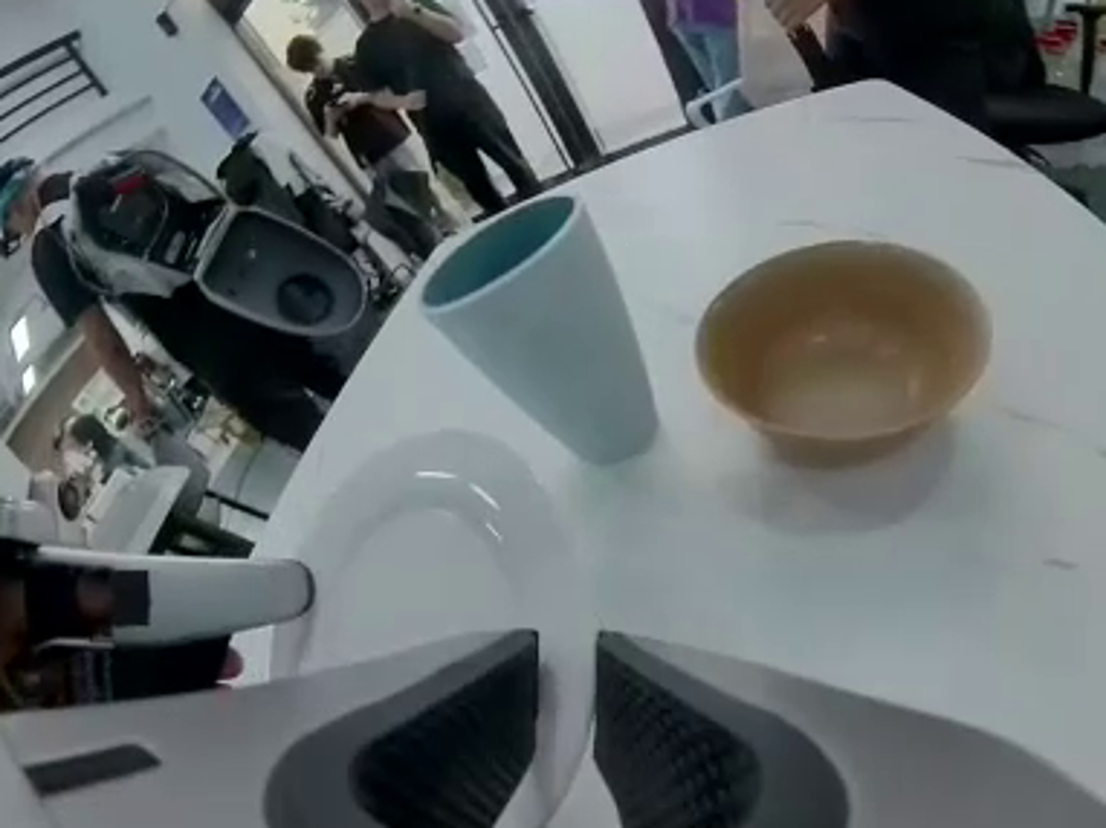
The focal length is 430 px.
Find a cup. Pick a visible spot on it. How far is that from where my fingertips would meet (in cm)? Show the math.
Where the fingertips would meet: at (545, 623), depth: about 10.7 cm
Cup: at (542, 337), depth: about 16.0 cm
Ahead = object depth - fingertip depth = 16.0 - 10.7 = 5.3 cm
Right of the fingertips: about -0.4 cm
Down from the fingertips: about -8.3 cm
Straight-line distance = sqrt(ahead^2 + right^2 + down^2) = sqrt(5.3^2 + (-0.4)^2 + (-8.3)^2) = 9.9 cm
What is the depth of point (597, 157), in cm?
258.3
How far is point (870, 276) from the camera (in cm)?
17.5
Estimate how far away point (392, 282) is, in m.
3.235
